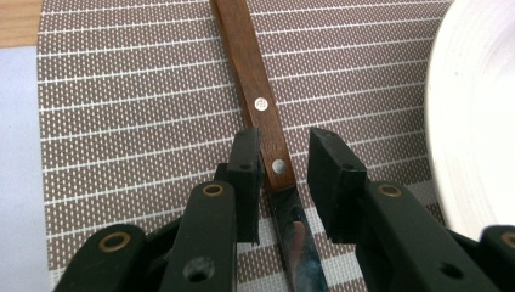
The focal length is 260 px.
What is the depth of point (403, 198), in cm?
6.1
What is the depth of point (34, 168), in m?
0.103
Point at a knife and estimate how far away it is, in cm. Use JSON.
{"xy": [301, 258], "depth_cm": 10.0}
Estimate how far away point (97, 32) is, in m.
0.123
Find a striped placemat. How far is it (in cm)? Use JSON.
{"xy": [140, 112], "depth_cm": 11.6}
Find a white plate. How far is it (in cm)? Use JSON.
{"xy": [470, 74], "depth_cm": 11.2}
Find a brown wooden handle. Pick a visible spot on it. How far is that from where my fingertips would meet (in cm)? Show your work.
Where the fingertips would meet: pixel (281, 161), depth ≈ 11.2 cm
Brown wooden handle: pixel (231, 12), depth ≈ 12.3 cm
Forward = object depth - fingertip depth = 12.3 - 11.2 = 1.1 cm
Right of the fingertips ≈ -2.2 cm
Down from the fingertips ≈ -6.9 cm
Straight-line distance = √(forward² + right² + down²) = √(1.1² + (-2.2)² + (-6.9)²) = 7.3 cm
